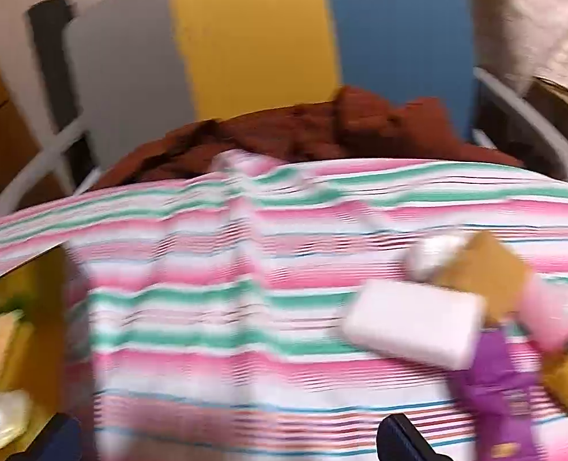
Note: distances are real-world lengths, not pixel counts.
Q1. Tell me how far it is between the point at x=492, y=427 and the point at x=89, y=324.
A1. Between the point at x=492, y=427 and the point at x=89, y=324, the distance is 33.1cm.

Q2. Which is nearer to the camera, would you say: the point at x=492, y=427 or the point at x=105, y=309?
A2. The point at x=492, y=427 and the point at x=105, y=309 differ in depth, and the closer of them is the point at x=492, y=427.

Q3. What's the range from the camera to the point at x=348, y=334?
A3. In this image, the depth of the point at x=348, y=334 is roughly 24.5cm.

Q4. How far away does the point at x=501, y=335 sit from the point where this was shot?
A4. As far as I can tell, the point at x=501, y=335 is 21.0cm from the camera.

